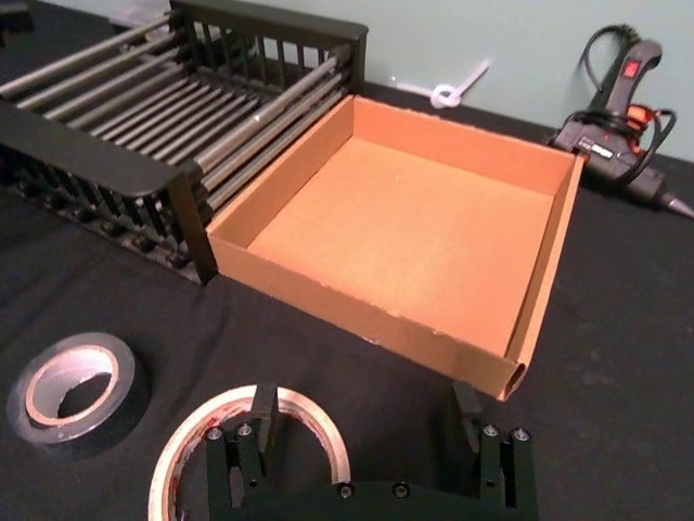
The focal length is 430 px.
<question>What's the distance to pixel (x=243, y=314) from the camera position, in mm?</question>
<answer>269 millimetres or so.</answer>
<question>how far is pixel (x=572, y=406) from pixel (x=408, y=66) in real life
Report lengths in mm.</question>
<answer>Close to 369 millimetres.</answer>
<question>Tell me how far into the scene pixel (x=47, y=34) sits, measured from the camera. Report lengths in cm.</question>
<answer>It's roughly 59.4 centimetres from the lens.</answer>
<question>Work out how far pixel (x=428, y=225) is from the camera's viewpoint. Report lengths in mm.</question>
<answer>Maybe 321 millimetres.</answer>
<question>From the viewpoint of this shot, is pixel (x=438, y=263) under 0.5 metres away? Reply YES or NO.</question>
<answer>YES</answer>
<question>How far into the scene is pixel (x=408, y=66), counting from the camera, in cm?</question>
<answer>Its depth is about 45.1 centimetres.</answer>
